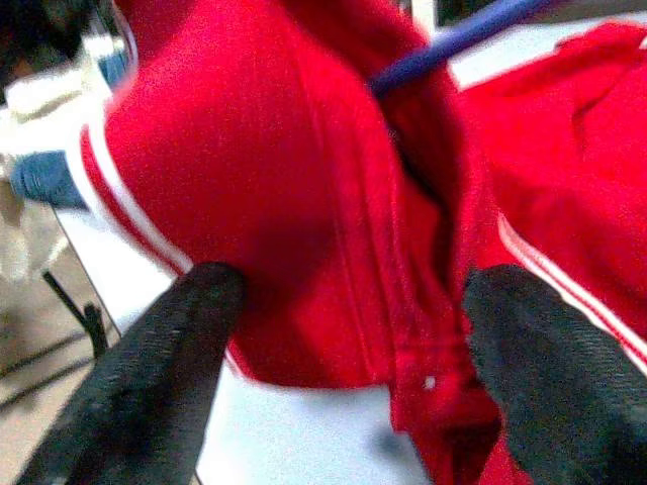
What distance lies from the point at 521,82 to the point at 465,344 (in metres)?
0.312

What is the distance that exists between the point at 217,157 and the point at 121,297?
0.236 meters

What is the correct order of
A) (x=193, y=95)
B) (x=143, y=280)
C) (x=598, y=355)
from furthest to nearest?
1. (x=143, y=280)
2. (x=193, y=95)
3. (x=598, y=355)

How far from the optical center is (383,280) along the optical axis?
10.0 centimetres

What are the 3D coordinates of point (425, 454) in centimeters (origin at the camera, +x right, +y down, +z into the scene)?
(3.7, 7.8, 14.7)

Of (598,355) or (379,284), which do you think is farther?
(379,284)

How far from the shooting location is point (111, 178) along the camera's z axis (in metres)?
0.090

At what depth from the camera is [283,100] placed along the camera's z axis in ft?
0.281

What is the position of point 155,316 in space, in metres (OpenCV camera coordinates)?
(-0.030, 0.014, 0.072)

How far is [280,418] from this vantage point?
0.600 ft

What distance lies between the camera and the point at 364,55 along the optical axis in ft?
0.307

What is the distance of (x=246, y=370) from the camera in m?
0.113

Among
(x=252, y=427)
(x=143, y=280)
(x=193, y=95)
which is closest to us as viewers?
(x=193, y=95)

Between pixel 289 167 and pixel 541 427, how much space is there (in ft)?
0.224

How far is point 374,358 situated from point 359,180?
49mm

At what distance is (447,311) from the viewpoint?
106mm

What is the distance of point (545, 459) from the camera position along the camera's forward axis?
0.215 feet

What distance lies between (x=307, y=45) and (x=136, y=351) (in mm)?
68

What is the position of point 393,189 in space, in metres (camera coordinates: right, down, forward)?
(0.016, -0.011, 0.093)

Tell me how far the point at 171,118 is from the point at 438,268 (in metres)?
0.075

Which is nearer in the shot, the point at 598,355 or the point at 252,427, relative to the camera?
the point at 598,355

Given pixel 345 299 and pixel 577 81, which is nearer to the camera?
pixel 345 299

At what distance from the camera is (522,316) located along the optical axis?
0.075 m
